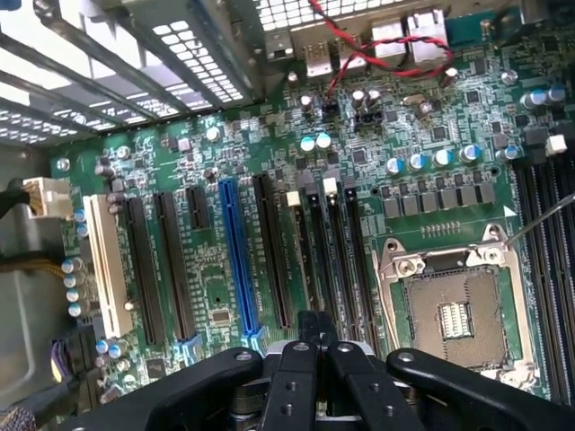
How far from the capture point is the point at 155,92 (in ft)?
0.56

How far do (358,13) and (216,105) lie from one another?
0.290 feet

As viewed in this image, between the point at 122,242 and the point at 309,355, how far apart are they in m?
0.16

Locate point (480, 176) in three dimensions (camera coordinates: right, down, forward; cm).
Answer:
(10.7, -2.4, 19.4)

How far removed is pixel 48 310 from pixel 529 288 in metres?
0.28

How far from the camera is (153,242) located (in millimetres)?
218

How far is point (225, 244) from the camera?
0.21m

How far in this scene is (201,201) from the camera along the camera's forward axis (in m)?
0.21

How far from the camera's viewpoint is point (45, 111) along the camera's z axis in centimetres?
17.2

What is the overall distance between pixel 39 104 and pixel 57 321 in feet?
0.43

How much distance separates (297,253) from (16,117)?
159mm

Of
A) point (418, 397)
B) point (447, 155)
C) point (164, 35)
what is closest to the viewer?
point (418, 397)

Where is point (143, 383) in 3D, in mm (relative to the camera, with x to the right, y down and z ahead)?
(-91, 104, 221)

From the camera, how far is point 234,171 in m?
0.21

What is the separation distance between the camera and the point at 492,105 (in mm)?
194

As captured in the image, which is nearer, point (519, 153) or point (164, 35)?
point (164, 35)

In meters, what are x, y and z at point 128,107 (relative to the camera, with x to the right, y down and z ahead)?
(-0.084, -0.060, 0.186)

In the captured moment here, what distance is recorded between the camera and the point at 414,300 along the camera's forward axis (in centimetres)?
19.9

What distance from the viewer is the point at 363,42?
18.8cm

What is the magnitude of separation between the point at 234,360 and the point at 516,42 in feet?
0.71

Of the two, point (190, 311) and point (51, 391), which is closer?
point (51, 391)

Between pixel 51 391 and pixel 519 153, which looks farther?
pixel 519 153

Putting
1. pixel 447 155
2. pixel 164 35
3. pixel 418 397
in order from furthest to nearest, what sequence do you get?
pixel 447 155, pixel 164 35, pixel 418 397
